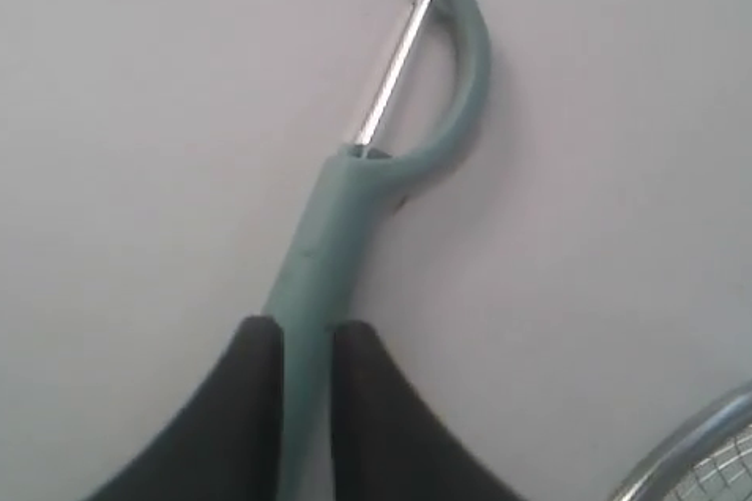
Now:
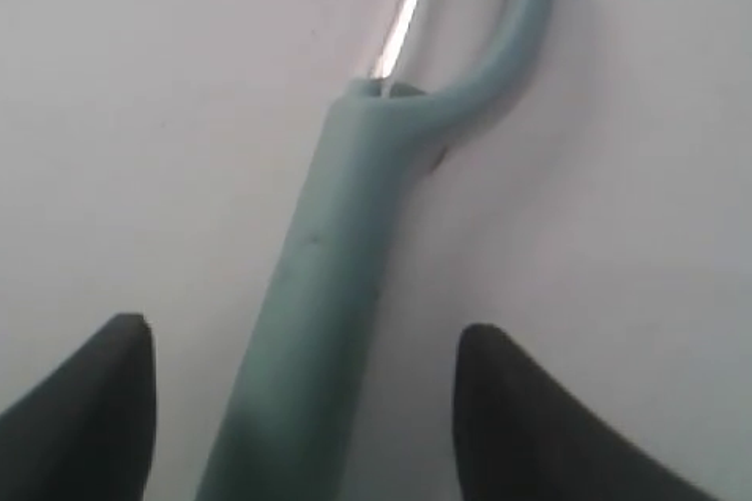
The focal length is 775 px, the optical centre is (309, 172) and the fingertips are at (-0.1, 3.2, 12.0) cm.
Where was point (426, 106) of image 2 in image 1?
[394, 164]
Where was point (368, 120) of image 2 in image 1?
[351, 172]
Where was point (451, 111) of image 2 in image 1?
[412, 167]
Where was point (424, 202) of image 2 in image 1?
[388, 235]
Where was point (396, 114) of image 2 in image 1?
[372, 169]
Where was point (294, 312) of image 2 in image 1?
[292, 302]
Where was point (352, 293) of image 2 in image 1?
[334, 294]
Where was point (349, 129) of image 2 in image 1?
[337, 178]
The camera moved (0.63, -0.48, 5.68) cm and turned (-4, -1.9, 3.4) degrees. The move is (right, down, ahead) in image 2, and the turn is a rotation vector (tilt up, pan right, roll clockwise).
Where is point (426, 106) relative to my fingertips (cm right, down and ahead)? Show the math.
Same point in image 1: (394, 164)
Lens distortion: small
Without the rotation = (394, 164) rotated by (4, 1.9, -3.4) degrees = (418, 104)
Parallax in x = 418 - 426 = -8 px, too small to triangulate
Depth by eye: about 14.3 cm
Right of the camera = (x - centre x) * depth / focal length = (426 - 309) * 14.3 / 775 = 2.2 cm
Down from the camera = (y - centre y) * depth / focal length = (106 - 172) * 14.3 / 775 = -1.2 cm
From the fingertips = (right, down, depth) - fingertips = (2.2, -1.2, 14.3) - (-0.1, 3.2, 12.0) = (2.3, -4.4, 2.3) cm
Would closing now pinch that exact spot? no
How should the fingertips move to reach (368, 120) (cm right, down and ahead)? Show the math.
Same point in image 1: (351, 172)
Lens distortion: small
Without the rotation = (351, 172) rotated by (4, 1.9, -3.4) degrees = (375, 114)
Parallax in x = 375 - 368 = 7 px, too small to triangulate
Depth by eye: about 13.9 cm
Right of the camera = (x - centre x) * depth / focal length = (368 - 309) * 13.9 / 775 = 1.1 cm
Down from the camera = (y - centre y) * depth / focal length = (120 - 172) * 13.9 / 775 = -0.9 cm
From the fingertips = (right, down, depth) - fingertips = (1.1, -0.9, 13.9) - (-0.1, 3.2, 12.0) = (1.2, -4.1, 1.9) cm
Would closing now pinch that exact spot? no
